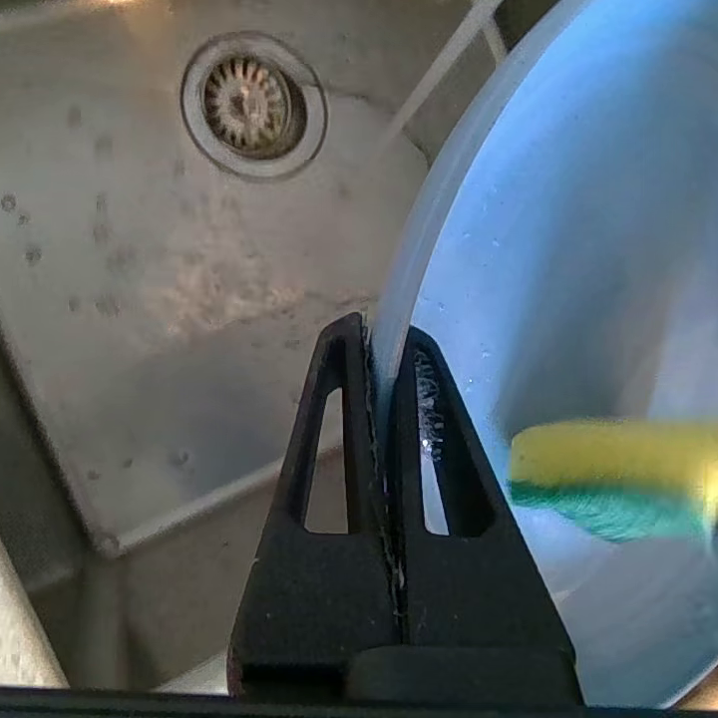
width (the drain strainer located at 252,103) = 11.8 cm
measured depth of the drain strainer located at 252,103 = 51.1 cm
